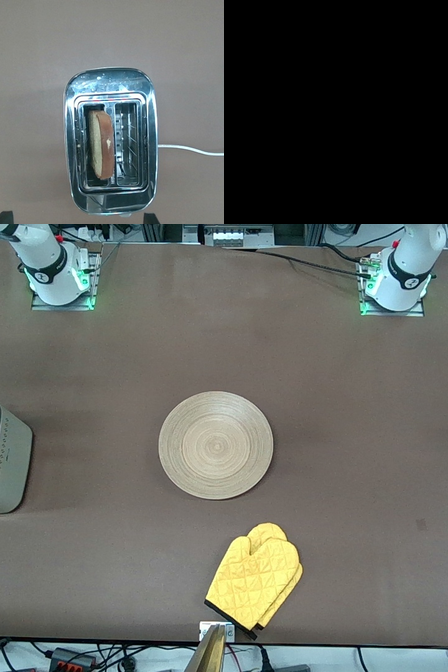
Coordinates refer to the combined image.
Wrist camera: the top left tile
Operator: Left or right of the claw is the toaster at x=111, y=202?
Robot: Right
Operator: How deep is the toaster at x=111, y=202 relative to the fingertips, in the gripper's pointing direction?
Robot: 21 cm
